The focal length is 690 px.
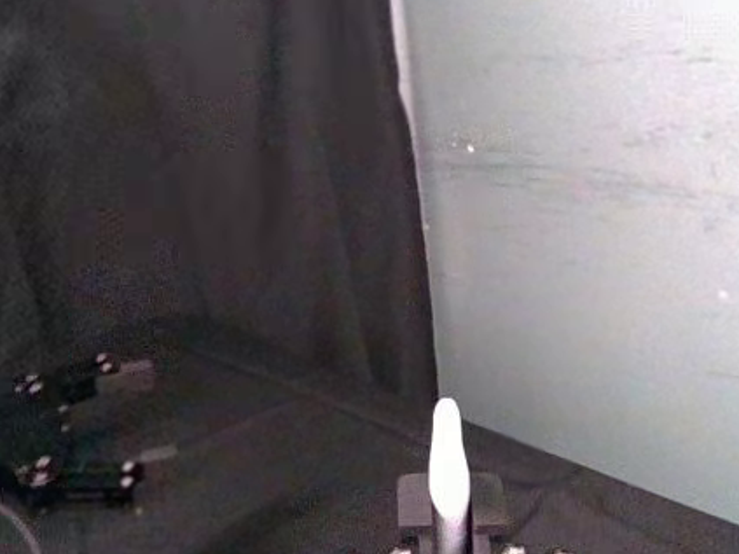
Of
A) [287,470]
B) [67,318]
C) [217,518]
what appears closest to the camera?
[217,518]

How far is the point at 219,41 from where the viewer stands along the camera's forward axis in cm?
84.3

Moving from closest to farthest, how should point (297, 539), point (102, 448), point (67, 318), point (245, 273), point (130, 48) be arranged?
point (297, 539) → point (102, 448) → point (130, 48) → point (67, 318) → point (245, 273)

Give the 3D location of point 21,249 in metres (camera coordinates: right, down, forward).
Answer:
(-0.399, -0.033, 0.805)

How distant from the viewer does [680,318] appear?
2.420 ft

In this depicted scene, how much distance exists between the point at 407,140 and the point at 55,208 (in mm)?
444

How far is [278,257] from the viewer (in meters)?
0.948

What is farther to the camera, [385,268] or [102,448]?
[385,268]

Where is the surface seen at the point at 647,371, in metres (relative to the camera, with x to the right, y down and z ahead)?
(0.321, 0.109, 0.785)

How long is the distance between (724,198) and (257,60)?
22.41 inches

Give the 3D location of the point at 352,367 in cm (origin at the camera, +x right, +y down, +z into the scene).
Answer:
(-2.4, 13.1, 101.2)

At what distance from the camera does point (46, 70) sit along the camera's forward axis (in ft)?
2.518

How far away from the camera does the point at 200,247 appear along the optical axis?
0.913m

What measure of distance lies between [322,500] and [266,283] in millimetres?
484

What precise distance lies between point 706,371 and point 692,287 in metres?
0.095

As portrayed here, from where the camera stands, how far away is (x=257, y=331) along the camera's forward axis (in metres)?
0.970

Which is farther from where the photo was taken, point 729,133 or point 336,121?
point 336,121

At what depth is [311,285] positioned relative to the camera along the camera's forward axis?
0.972 m

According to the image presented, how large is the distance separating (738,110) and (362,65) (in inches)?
18.10

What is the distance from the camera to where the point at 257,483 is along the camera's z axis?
538 millimetres

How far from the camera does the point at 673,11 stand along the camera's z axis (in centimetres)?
64.7

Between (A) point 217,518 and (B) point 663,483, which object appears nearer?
(A) point 217,518

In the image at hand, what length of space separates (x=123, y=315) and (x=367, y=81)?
0.437m
